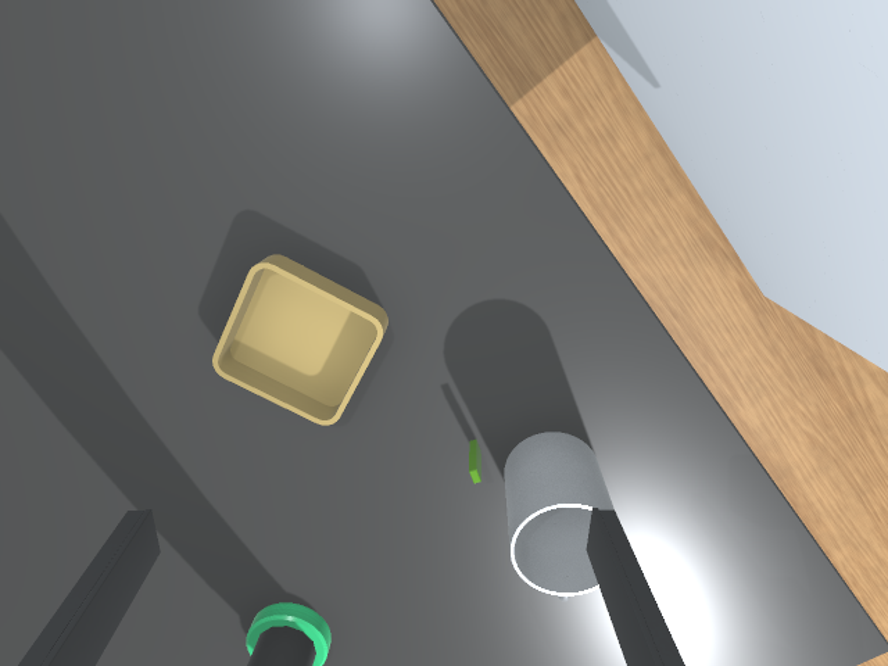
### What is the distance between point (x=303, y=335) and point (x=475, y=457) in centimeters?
18.9cm

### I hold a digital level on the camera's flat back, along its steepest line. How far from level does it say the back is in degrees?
21 degrees

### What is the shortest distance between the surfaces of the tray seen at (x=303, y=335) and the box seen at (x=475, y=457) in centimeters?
12.0cm

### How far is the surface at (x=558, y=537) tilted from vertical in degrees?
0 degrees

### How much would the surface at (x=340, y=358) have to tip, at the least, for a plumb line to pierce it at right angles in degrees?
0 degrees

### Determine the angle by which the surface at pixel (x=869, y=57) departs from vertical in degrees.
0 degrees

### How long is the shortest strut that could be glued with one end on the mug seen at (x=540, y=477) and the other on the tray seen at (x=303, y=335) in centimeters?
16.0cm

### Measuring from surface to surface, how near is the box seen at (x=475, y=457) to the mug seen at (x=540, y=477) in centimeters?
2.7cm

